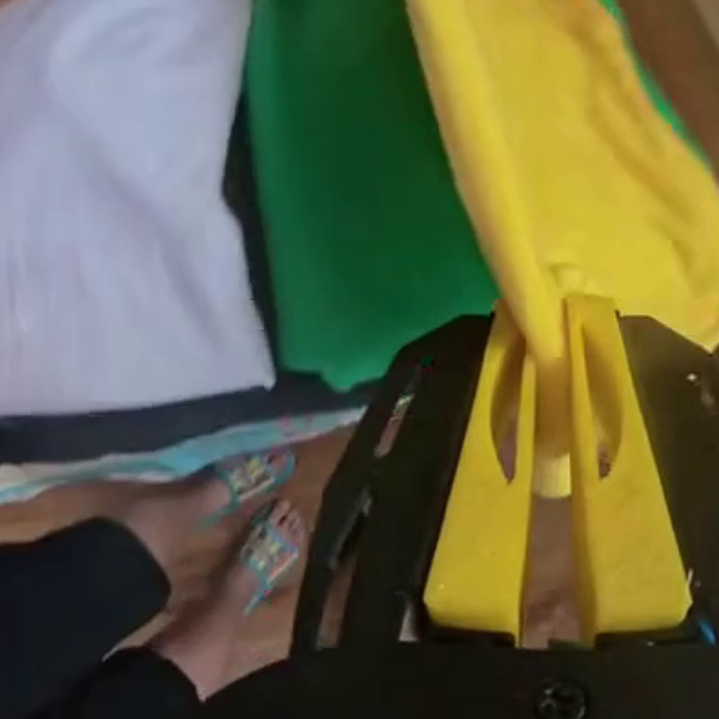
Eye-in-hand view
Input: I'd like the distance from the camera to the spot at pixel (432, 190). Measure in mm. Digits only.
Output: 264
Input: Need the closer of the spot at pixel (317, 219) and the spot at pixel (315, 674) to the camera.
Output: spot at pixel (315, 674)
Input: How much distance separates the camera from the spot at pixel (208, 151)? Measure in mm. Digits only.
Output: 252
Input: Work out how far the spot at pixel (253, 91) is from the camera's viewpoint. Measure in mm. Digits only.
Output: 277
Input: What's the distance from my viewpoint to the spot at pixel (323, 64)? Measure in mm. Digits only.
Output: 280
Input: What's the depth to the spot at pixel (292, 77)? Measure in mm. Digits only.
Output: 279
